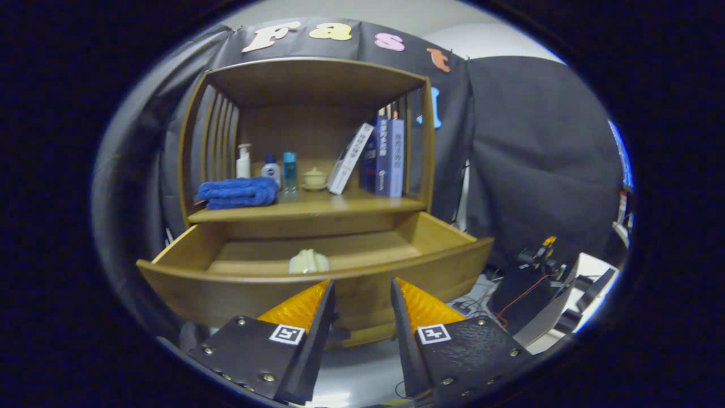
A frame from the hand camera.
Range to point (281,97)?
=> 0.438 m
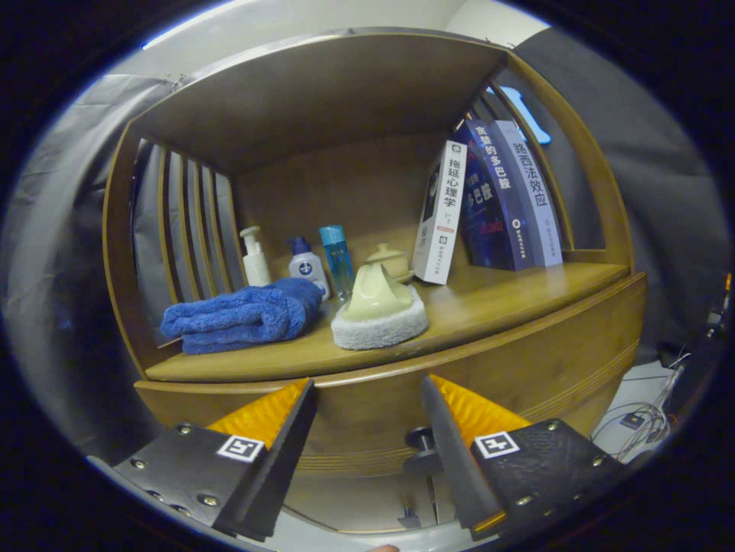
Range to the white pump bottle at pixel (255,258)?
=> 0.430 m
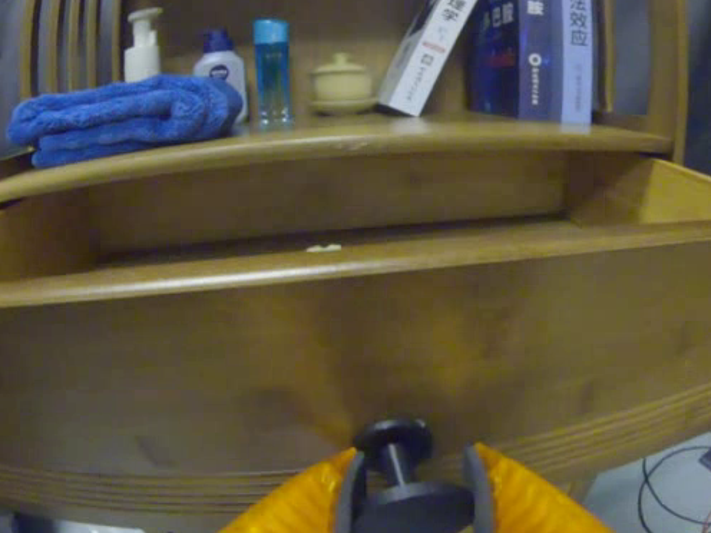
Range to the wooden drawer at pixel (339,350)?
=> 0.132 m
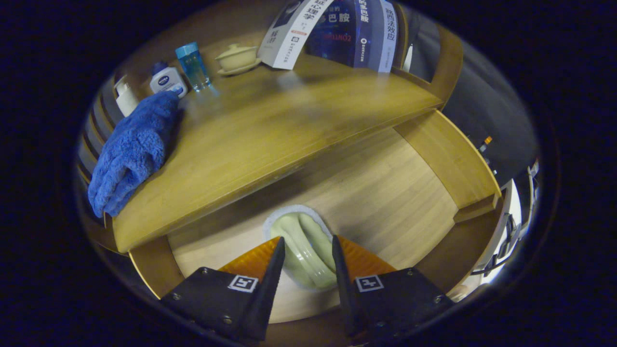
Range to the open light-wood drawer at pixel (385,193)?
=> 0.205 m
